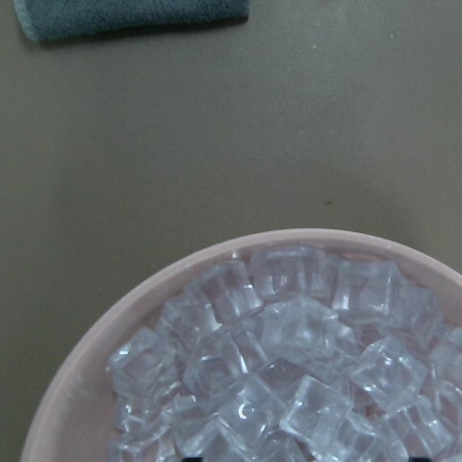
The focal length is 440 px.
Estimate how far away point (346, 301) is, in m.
0.180
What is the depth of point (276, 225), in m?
0.255
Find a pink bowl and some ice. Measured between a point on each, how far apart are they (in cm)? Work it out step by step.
Pink bowl: pixel (71, 423), depth ≈ 17.6 cm
Ice: pixel (388, 372), depth ≈ 17.3 cm
Difference across the image ≈ 12.6 cm
Depth difference = 17.6 - 17.3 = 0.3 cm
Distance = √(difference across the image² + depth difference²) = √(12.6² + 0.3²) = 12.6 cm
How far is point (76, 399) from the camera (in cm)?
17.4
